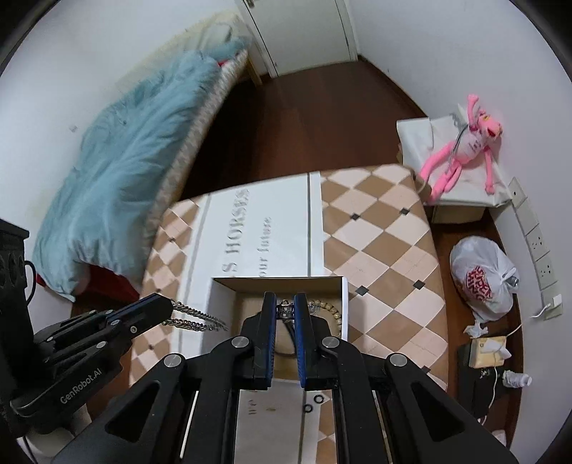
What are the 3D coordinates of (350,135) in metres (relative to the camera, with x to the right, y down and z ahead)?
(0.366, -0.598, 1.081)

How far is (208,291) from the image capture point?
27.9 cm

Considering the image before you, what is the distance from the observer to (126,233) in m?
0.434

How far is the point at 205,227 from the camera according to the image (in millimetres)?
436

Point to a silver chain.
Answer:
(194, 319)

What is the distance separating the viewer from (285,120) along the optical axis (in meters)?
1.321

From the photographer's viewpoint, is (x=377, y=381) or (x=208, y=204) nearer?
(x=377, y=381)

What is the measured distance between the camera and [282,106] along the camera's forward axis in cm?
143.6

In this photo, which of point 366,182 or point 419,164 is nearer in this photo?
point 366,182

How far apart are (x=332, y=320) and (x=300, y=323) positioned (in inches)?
8.07

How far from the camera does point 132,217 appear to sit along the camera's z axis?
0.458 m

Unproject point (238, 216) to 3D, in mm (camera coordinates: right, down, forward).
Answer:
(-88, -52, 420)

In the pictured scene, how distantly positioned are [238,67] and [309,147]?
0.870 meters

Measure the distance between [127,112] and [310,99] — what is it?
5.024 ft

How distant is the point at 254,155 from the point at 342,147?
1.697 ft

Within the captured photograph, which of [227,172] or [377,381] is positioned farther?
[227,172]

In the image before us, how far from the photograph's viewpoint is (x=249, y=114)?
1.524m

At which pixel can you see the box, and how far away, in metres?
(344, 306), 0.218 metres

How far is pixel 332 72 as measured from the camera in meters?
1.563
